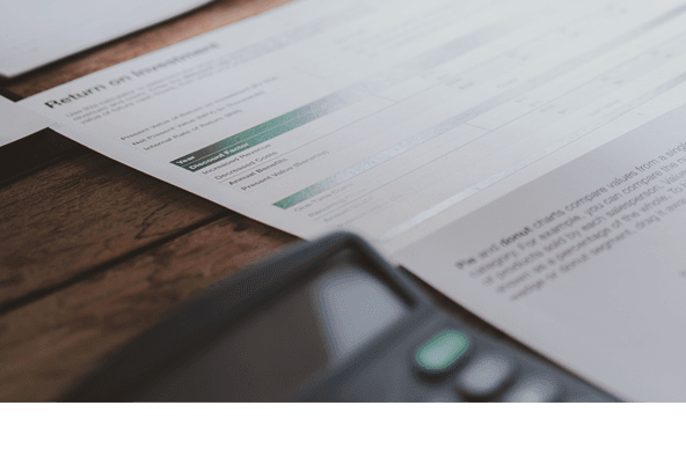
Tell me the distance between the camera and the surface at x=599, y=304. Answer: 50.9 centimetres.
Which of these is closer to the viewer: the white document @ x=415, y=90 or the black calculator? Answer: The black calculator.
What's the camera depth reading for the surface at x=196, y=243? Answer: 55.0 centimetres.
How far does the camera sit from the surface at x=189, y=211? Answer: 56.9 centimetres.
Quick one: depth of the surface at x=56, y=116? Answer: 63.2 centimetres.
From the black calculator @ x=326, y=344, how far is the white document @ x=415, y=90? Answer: 18.6 centimetres.
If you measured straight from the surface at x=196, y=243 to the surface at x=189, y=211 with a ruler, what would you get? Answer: 2.2 centimetres.
